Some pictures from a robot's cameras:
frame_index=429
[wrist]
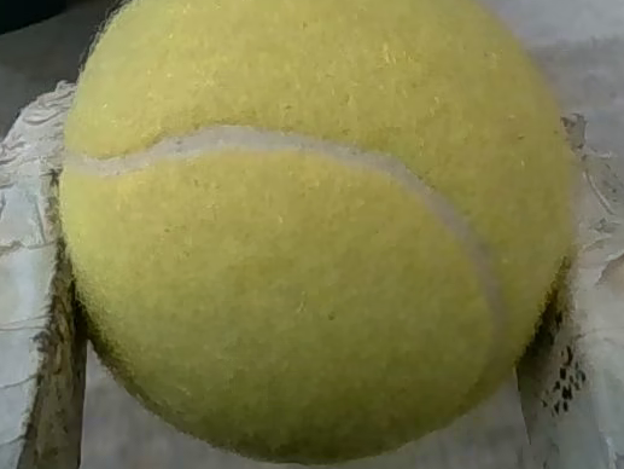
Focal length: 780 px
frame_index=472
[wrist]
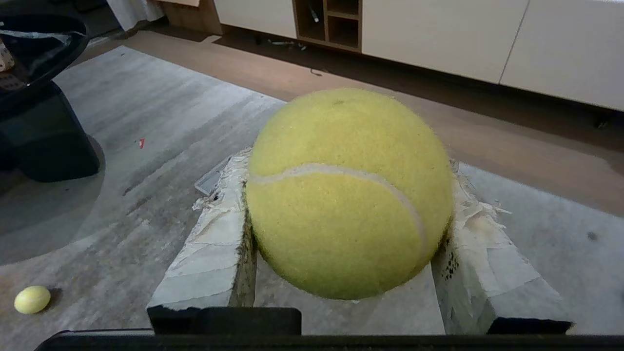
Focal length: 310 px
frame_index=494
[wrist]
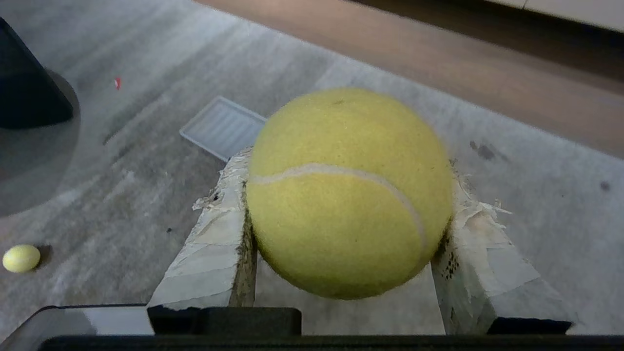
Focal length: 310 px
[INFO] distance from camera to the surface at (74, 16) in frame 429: 124 cm
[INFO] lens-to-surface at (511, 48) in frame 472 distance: 108 cm
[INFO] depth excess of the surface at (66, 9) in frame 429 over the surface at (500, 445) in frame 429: 45 cm
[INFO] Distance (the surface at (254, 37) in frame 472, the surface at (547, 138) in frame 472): 157 cm
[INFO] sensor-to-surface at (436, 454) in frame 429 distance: 79 cm
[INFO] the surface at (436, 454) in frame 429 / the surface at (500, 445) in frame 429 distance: 6 cm
